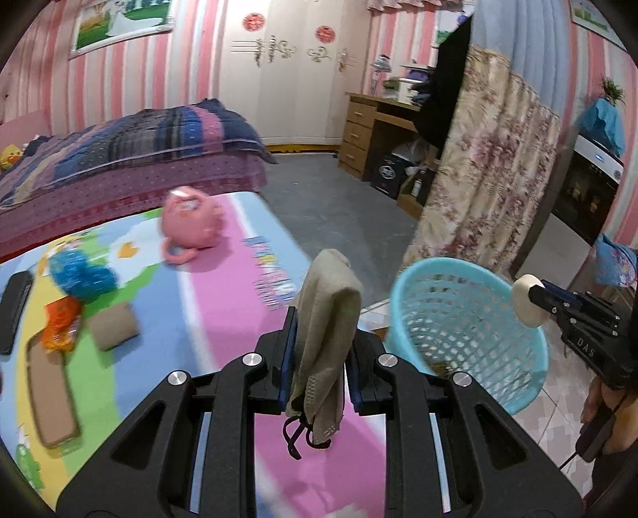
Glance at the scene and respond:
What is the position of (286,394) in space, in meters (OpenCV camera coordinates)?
(-0.010, 0.043, 0.066)

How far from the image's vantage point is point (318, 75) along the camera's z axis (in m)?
2.053

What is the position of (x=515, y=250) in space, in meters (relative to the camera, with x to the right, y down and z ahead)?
(1.050, -0.015, 1.011)

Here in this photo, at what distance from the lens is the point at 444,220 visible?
0.698 metres

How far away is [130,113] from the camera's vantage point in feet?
5.852

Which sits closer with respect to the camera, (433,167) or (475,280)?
(475,280)

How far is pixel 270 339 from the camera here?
3.56 inches

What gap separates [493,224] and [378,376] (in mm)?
1022

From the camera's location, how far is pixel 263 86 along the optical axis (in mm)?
1914

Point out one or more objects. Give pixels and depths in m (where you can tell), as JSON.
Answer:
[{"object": "blue trash basket", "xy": [470, 330], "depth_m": 0.366}, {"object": "blue scrubber", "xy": [79, 275]}, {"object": "black phone", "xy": [14, 310]}, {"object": "brown case", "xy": [50, 395]}, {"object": "orange wrapper", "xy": [60, 323]}, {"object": "beige face mask", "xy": [329, 318], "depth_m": 0.076}]

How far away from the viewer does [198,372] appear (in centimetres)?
18.3

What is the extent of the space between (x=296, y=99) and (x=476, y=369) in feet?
8.459

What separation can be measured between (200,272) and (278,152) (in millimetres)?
2422

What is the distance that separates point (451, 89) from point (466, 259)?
0.842 m

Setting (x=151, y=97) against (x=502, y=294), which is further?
(x=151, y=97)

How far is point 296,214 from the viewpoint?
142.4 centimetres

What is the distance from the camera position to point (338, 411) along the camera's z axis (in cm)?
8.7

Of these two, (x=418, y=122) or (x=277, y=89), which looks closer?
(x=418, y=122)
